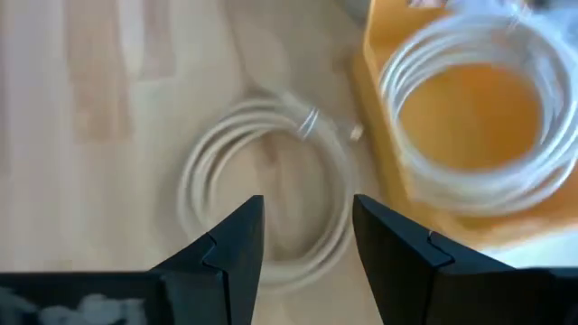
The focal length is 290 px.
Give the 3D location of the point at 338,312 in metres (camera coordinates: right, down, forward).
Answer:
(0.037, 0.113, 0.217)

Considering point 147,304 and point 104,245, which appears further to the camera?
point 104,245

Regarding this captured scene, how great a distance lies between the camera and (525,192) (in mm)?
195

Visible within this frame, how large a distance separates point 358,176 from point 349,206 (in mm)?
27

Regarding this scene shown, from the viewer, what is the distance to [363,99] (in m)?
0.272

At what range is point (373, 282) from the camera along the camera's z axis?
9.6 centimetres

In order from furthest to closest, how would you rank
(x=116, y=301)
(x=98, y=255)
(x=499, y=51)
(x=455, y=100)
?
1. (x=455, y=100)
2. (x=499, y=51)
3. (x=98, y=255)
4. (x=116, y=301)

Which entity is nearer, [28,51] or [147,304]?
[147,304]

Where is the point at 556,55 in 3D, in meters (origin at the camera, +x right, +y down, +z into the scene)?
(0.189, -0.074, 0.205)

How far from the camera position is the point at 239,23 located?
0.272m

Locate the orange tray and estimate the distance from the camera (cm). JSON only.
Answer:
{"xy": [397, 170], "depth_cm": 23.3}

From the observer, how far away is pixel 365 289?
225 mm

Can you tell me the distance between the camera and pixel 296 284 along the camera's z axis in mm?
218

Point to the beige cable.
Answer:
(291, 272)

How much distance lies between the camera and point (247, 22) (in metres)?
0.274

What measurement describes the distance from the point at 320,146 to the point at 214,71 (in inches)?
4.42

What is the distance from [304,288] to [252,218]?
156 millimetres

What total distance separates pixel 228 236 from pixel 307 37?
252 millimetres

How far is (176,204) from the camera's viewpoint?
0.723 feet
